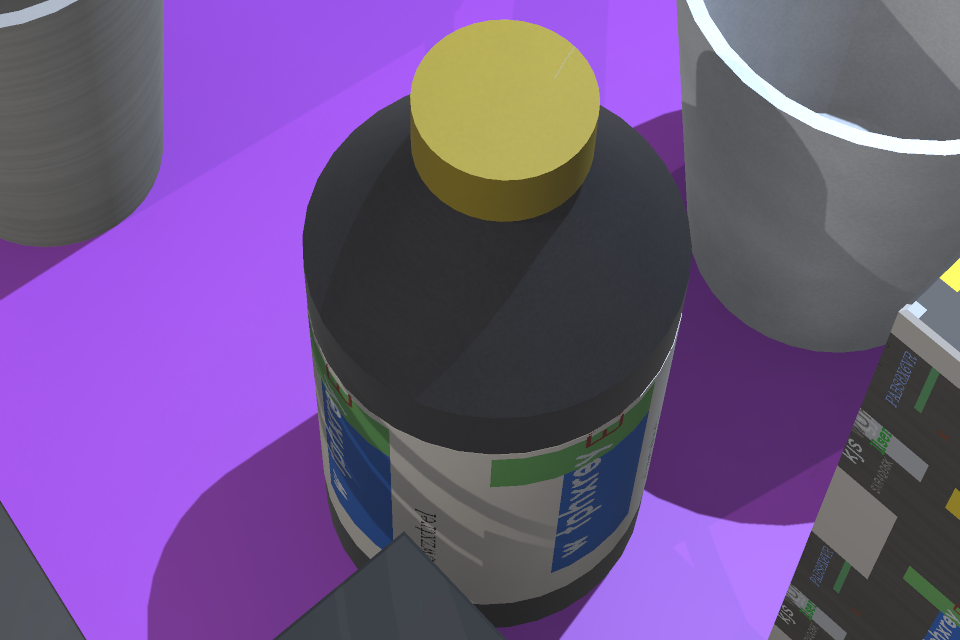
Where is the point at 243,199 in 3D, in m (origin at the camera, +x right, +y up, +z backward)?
(-0.054, 0.028, -0.528)

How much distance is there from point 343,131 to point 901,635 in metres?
0.193

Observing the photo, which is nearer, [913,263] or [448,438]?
[448,438]

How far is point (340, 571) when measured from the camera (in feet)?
1.600

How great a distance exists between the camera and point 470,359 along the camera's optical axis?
0.383 metres

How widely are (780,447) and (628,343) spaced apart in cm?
12.2

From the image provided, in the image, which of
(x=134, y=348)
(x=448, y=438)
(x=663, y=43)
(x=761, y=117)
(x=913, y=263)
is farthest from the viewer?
(x=663, y=43)

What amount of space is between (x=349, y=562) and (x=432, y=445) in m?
0.093

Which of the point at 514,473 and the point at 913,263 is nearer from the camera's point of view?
the point at 514,473

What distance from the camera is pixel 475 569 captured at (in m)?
0.452

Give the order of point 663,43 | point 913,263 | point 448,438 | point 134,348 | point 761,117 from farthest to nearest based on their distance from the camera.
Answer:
1. point 663,43
2. point 134,348
3. point 913,263
4. point 761,117
5. point 448,438

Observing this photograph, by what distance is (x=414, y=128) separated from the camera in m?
0.361

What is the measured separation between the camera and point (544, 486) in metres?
0.417

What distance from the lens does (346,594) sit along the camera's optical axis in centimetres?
40.2

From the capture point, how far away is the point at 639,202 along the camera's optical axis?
390 mm

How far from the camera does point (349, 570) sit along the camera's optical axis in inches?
19.20

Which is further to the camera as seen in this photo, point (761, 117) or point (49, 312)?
point (49, 312)

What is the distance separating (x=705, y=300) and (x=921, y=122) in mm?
65

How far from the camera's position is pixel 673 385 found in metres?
0.509

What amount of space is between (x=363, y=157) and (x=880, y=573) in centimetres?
11.6

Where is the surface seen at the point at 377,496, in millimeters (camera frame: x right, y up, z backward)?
(-20, -34, -438)

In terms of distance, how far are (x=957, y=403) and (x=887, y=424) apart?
0.075 ft

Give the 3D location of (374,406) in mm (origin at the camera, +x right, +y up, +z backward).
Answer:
(-18, -15, -401)
